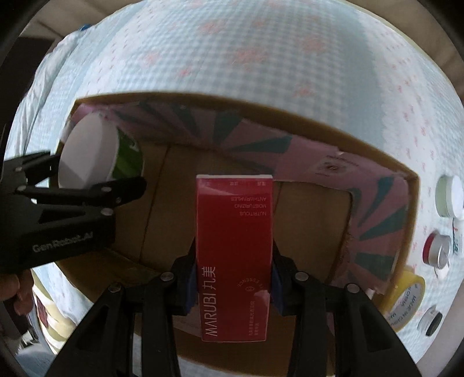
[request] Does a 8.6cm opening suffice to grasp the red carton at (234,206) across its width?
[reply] Yep.
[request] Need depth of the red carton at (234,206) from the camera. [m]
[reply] Approximately 0.094m.
